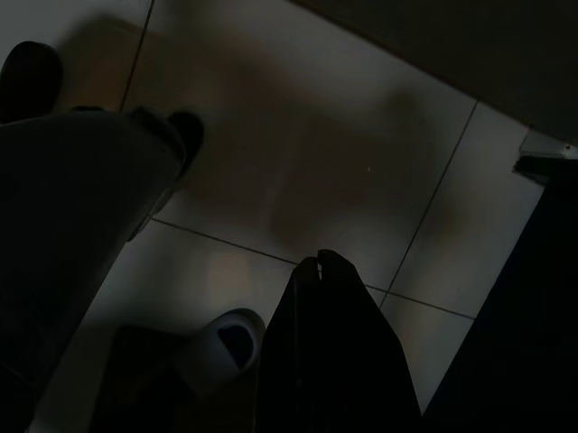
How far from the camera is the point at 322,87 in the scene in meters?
0.58

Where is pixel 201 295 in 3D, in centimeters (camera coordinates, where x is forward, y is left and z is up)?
(63.6, 15.2, -15.3)

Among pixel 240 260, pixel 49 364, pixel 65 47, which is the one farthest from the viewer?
pixel 240 260

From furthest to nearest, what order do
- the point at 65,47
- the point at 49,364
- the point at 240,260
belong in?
the point at 240,260 > the point at 65,47 > the point at 49,364

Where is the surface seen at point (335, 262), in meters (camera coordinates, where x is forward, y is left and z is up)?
(0.094, -0.012, -0.014)

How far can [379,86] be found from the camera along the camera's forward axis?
59.6 cm

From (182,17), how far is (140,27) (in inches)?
2.44

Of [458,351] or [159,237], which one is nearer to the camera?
[159,237]

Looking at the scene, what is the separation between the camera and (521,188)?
703mm

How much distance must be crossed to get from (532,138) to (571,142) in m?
0.06

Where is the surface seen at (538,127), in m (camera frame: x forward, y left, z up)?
(0.612, -0.420, 0.134)

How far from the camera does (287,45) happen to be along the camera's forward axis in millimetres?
557

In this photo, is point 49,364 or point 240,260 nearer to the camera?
point 49,364

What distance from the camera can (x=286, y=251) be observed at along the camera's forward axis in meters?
0.64

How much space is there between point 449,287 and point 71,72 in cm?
75.3

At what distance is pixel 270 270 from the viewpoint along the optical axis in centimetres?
65.0

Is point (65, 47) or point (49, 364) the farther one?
point (65, 47)

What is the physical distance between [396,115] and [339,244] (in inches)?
9.60

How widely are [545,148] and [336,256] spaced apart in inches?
27.31

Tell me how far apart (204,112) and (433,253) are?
0.49 meters

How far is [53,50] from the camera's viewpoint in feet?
1.68

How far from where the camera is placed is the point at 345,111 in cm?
59.8

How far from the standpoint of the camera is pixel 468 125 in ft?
2.12
